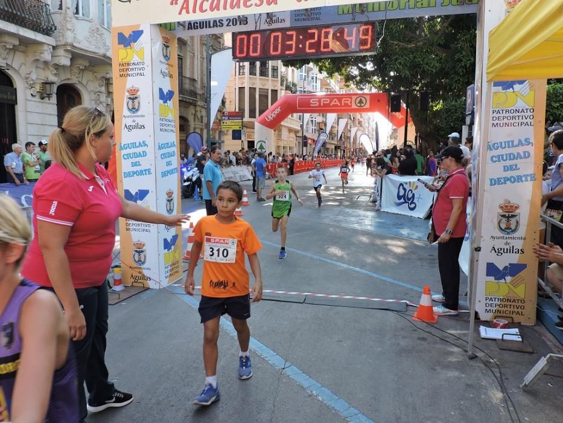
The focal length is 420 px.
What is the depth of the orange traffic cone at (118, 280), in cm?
557.0
